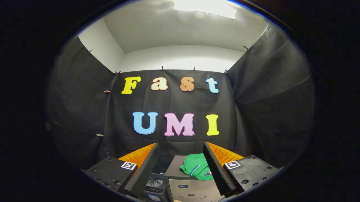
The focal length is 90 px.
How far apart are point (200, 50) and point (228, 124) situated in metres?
1.841

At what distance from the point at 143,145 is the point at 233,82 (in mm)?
1513

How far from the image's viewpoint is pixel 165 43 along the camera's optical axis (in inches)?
68.05

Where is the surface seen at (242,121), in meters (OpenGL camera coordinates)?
(0.720, -0.226, -0.930)

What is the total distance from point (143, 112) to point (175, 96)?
1.475 feet

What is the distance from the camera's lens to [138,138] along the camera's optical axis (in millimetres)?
889

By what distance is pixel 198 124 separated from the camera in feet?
3.345

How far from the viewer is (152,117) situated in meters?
1.004

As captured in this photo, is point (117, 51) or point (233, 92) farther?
point (117, 51)

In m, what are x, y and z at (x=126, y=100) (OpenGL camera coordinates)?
(-0.728, 0.067, -1.043)

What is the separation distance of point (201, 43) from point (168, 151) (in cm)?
252.1

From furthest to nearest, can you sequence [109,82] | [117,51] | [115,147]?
[117,51], [109,82], [115,147]

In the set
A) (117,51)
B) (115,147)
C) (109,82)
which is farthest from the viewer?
(117,51)

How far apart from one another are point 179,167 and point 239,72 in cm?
132.5

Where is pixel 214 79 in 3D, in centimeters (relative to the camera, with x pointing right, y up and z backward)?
(47.3, 43.1, -128.1)

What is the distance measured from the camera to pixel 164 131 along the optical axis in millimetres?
953

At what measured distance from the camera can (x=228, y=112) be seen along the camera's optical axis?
1.073 metres

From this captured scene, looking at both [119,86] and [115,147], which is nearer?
[115,147]

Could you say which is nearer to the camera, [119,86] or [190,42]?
[119,86]

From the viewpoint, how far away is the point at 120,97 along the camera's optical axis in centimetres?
104.2

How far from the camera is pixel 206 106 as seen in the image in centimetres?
111.4

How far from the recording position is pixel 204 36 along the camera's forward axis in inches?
59.28

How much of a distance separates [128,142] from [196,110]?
36.94 inches
